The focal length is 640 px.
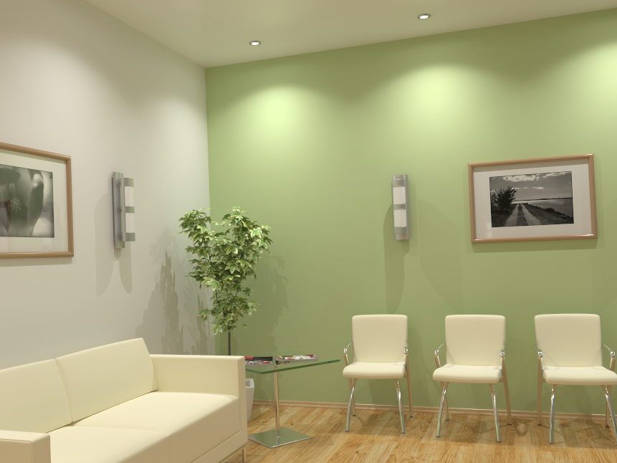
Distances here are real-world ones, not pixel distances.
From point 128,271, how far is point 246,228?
3.89ft

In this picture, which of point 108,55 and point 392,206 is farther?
point 392,206

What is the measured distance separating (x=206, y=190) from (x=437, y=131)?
230 centimetres

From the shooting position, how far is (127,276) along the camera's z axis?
4952 millimetres

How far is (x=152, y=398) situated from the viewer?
4211 millimetres

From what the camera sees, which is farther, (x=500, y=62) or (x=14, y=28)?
(x=500, y=62)

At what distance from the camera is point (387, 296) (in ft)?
18.9

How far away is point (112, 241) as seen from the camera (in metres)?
4.80

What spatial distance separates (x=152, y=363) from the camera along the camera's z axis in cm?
455

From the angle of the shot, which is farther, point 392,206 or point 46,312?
point 392,206

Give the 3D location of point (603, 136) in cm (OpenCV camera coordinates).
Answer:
(240, -77, 524)

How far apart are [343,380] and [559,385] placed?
1854mm

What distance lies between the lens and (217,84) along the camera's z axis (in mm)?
6355

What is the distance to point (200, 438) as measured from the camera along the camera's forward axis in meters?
3.78

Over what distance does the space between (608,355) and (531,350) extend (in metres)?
0.58

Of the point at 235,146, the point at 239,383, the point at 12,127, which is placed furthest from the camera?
the point at 235,146

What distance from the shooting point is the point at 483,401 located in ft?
18.0

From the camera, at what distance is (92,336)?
4511 mm

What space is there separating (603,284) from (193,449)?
139 inches

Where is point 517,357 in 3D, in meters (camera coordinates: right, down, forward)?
(1.77, 1.07, 5.41)

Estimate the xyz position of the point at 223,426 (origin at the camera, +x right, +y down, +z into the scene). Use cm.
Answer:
(-55, 126, 408)

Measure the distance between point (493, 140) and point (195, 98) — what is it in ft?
9.25

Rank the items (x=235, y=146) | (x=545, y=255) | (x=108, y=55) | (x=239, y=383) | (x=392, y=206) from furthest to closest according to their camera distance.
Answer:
(x=235, y=146) > (x=392, y=206) > (x=545, y=255) > (x=108, y=55) > (x=239, y=383)
